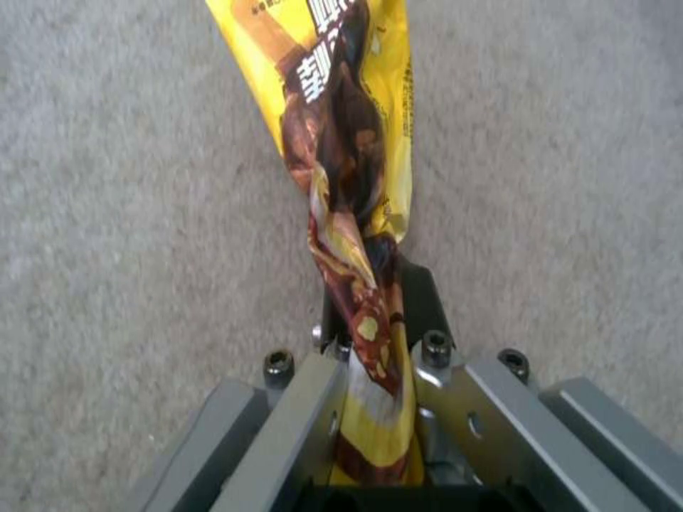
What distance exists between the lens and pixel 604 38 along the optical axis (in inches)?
7.94

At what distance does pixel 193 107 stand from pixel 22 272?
0.078m

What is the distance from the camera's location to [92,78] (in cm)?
15.0

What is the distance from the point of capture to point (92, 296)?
123 mm

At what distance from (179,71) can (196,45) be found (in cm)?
1.5

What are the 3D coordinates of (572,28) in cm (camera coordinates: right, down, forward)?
(13.4, -10.0, 20.1)

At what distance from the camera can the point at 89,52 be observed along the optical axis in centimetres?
15.6

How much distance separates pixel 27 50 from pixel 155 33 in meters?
0.052

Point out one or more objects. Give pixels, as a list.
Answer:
- yellow wrapper [342, 142]

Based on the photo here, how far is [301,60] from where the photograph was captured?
11.1cm

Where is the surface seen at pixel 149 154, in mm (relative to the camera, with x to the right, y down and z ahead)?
(-81, -32, 144)

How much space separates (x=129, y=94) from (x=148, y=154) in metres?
0.024

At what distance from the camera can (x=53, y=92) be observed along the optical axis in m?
0.147

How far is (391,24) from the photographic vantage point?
11.9 centimetres

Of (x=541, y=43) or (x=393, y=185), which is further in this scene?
(x=541, y=43)

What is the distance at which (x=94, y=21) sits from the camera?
0.538ft

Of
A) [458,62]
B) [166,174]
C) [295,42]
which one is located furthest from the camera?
[458,62]

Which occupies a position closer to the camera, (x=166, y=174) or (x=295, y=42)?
(x=295, y=42)
